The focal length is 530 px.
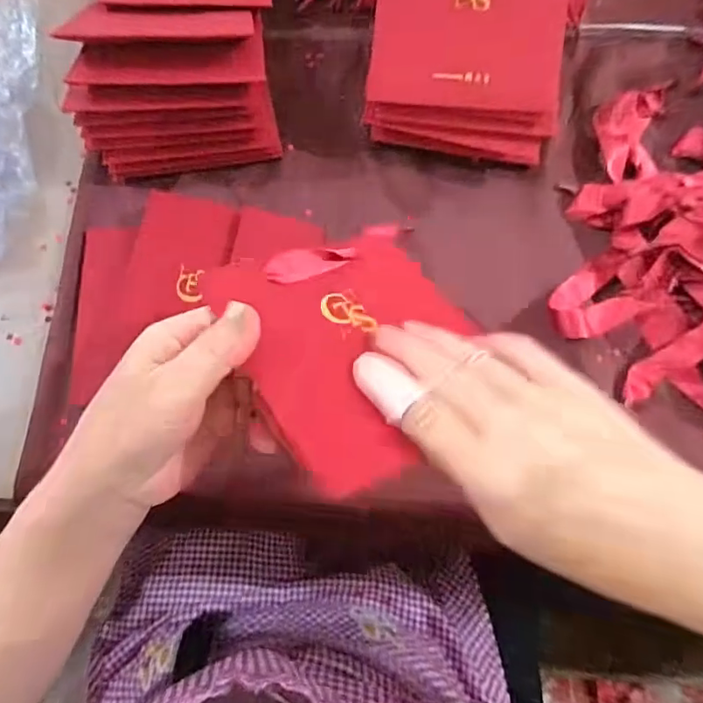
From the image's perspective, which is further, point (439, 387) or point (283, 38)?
point (283, 38)

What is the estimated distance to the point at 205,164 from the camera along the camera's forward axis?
1.350ft

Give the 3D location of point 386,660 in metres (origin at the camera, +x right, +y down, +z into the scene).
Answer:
(0.020, 0.232, 0.441)

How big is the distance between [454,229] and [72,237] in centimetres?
30.3

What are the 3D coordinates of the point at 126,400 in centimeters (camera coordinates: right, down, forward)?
(-10.5, 2.1, 23.4)

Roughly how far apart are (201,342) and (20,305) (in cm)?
22.7

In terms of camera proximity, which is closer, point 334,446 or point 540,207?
point 334,446

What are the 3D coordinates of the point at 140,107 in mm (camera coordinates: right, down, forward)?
(-167, -192, 377)

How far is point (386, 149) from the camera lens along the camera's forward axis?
0.45 metres

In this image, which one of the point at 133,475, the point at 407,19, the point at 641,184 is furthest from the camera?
the point at 641,184

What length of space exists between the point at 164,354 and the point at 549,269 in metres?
0.31

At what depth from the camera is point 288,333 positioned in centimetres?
27.4

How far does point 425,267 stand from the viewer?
41.7cm

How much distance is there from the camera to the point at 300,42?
0.47 m

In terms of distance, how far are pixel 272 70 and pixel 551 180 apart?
26.3 centimetres

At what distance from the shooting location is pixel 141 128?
0.38m

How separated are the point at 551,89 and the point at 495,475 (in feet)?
1.09

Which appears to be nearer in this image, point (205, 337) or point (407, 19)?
point (205, 337)

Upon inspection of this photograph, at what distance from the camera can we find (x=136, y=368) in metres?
0.24

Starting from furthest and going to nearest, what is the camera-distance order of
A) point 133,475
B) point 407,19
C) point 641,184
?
point 641,184, point 407,19, point 133,475

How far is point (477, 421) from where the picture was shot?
236 millimetres

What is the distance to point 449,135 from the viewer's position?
0.44 metres
